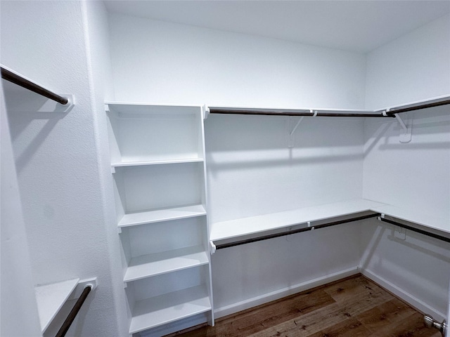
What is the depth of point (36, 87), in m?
0.675
